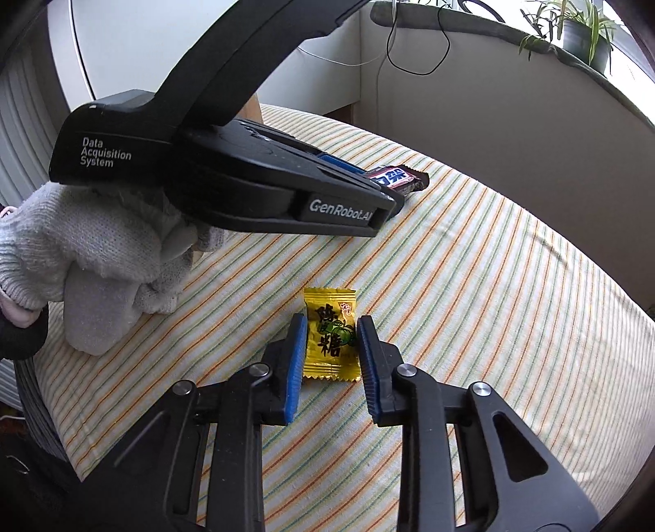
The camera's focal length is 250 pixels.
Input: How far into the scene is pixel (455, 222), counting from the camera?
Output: 16.5 centimetres.
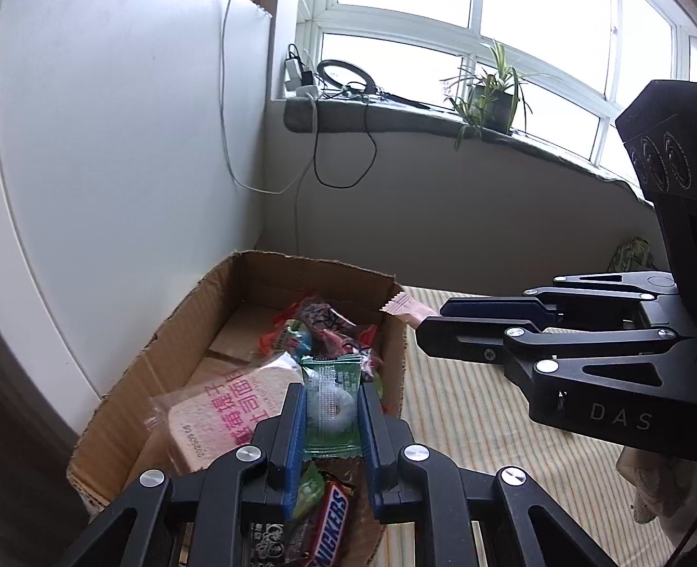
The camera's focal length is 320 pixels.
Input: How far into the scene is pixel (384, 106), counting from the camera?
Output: 61.1 centimetres.
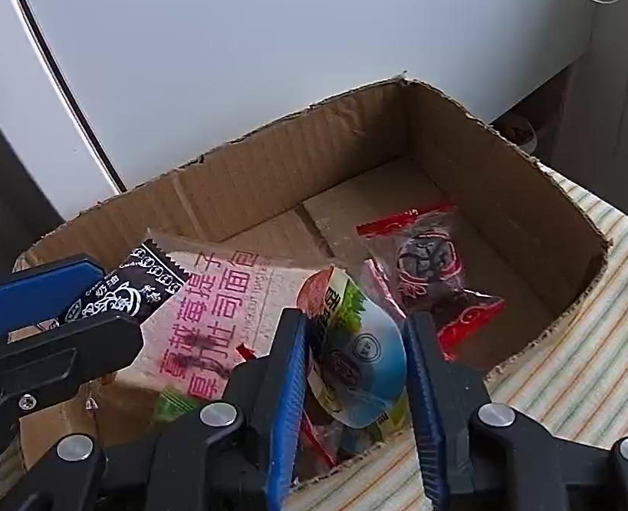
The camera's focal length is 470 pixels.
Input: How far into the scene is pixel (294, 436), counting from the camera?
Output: 8.8 centimetres.
